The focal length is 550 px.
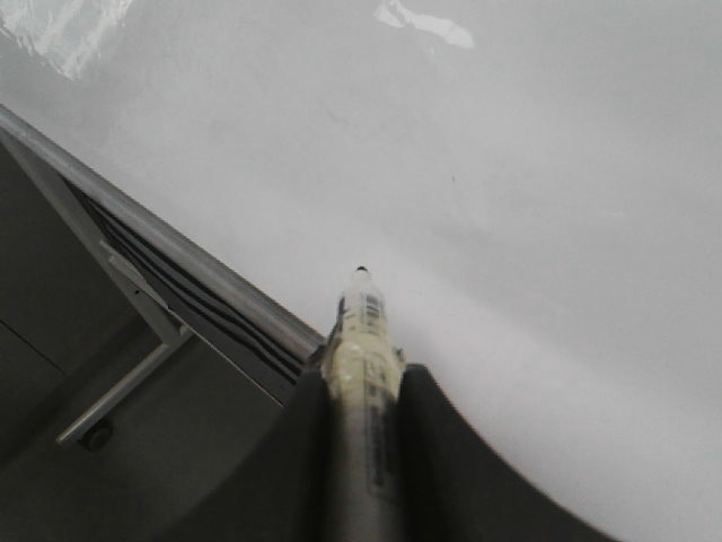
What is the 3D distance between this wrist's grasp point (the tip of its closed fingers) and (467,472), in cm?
4.4

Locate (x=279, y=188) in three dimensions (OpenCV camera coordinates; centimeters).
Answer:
(-4.7, -3.8, 29.8)

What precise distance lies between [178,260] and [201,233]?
1.08 inches

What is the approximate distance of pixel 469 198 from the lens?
23.3cm

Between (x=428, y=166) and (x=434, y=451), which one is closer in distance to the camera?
(x=434, y=451)

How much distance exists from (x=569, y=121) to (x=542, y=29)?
3.4 centimetres

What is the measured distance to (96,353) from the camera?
1.128m

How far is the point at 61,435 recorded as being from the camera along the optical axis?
113.6 centimetres

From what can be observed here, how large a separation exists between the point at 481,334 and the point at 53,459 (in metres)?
1.197

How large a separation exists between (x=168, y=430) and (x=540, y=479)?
106.7cm

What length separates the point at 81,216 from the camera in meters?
0.809

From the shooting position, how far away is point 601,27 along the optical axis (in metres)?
0.189

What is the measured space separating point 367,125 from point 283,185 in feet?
0.209

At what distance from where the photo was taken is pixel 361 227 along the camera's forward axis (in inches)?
10.65

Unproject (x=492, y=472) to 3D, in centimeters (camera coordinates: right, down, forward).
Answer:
(1.7, 2.9, 7.6)

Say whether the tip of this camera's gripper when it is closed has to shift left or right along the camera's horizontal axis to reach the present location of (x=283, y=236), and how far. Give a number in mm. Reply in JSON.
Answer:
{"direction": "left", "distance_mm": 46}

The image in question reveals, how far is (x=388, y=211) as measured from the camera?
25.9 centimetres

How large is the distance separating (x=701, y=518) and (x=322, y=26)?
0.839 ft

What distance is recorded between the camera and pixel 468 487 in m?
0.072

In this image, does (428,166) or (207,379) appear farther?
(207,379)

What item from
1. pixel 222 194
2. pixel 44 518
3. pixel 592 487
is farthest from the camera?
pixel 44 518

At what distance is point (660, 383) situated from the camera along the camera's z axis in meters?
0.202

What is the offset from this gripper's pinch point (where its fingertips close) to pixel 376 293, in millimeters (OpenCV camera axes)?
(4, -15, 150)

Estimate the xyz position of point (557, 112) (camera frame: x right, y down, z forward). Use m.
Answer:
(0.071, -0.054, 0.204)

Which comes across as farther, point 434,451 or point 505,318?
point 505,318

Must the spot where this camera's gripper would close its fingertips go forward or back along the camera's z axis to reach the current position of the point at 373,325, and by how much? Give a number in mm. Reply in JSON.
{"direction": "forward", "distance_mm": 20}

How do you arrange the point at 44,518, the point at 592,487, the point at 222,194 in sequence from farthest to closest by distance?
the point at 44,518 → the point at 222,194 → the point at 592,487
